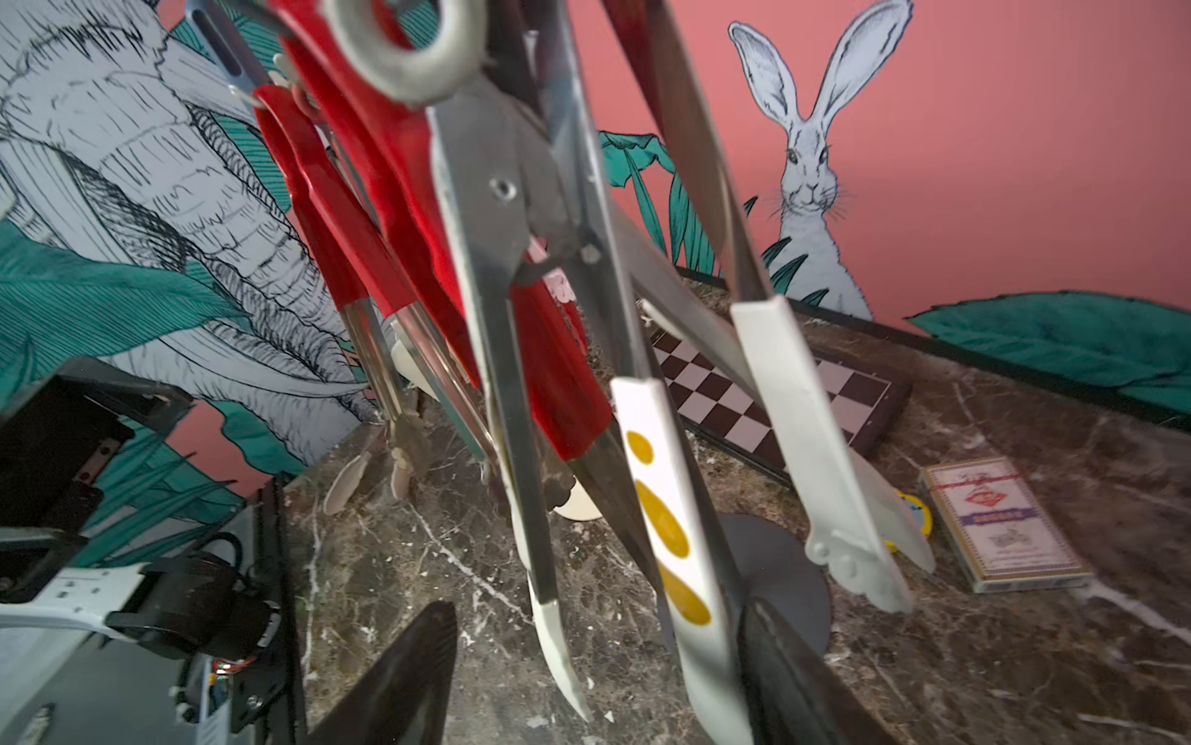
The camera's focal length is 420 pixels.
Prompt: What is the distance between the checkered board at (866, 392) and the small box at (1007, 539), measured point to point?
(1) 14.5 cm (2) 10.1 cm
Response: (1)

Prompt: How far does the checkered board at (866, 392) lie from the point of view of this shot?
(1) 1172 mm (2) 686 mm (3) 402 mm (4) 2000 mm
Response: (3)

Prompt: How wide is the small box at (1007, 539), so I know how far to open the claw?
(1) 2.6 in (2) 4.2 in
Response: (1)

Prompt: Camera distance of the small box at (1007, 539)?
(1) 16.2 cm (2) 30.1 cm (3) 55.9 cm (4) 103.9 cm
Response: (2)

